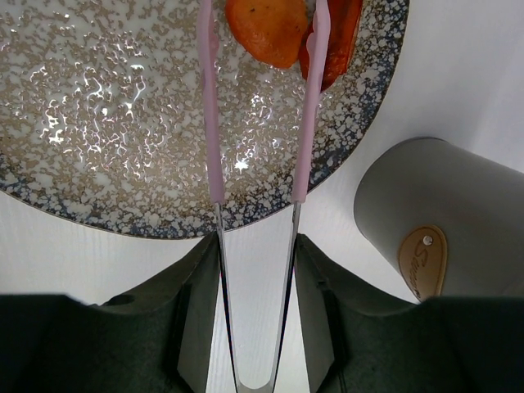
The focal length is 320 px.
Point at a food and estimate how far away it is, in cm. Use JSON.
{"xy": [270, 28], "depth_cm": 16.4}
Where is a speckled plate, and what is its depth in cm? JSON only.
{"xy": [102, 147], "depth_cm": 19.5}
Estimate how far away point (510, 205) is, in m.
0.16
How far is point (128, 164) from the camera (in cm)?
20.3
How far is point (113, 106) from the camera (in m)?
0.19
